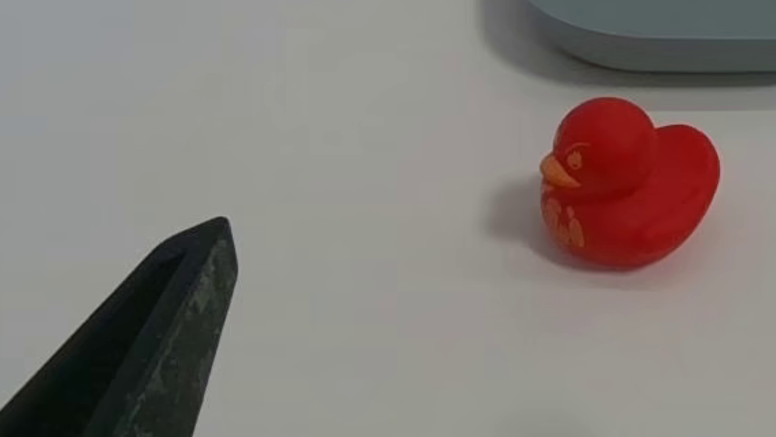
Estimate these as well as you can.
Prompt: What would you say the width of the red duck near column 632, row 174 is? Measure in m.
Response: 0.045 meters

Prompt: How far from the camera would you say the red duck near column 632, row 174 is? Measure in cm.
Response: 23.2 centimeters

